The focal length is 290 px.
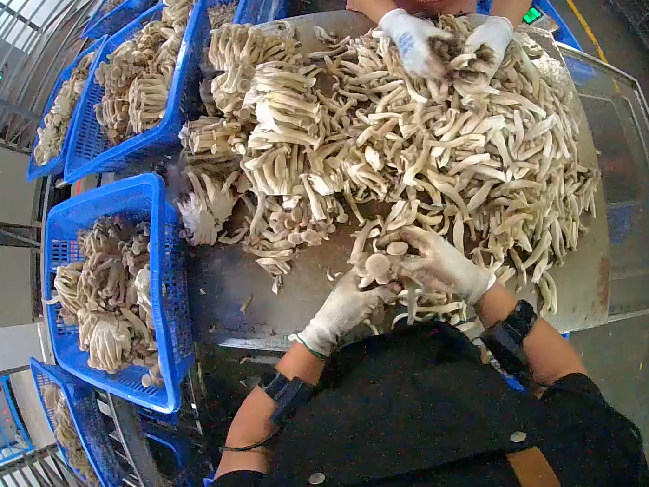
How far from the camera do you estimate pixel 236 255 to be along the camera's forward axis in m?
0.60

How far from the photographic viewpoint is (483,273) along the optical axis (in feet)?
1.03

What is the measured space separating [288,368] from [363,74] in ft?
1.96

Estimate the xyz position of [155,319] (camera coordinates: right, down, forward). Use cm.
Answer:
(-30.9, 13.5, 44.0)

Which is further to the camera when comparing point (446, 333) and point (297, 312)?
point (297, 312)

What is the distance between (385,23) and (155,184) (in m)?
0.52

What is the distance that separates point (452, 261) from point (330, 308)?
0.17m

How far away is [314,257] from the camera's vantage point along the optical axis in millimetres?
572

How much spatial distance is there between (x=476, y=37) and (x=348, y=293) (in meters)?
0.48

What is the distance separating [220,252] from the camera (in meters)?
0.61

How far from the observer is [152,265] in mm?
455

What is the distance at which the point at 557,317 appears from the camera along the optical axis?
46.7cm

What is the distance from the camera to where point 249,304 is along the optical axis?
0.59 meters

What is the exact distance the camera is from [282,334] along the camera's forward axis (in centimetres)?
57.5

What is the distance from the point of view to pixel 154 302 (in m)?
0.45

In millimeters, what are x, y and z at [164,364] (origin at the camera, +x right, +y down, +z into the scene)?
(-301, 220, 435)

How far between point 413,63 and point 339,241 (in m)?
0.37

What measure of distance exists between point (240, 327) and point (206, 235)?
21.3 cm

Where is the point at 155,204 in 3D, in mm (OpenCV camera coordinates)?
(-317, -74, 462)
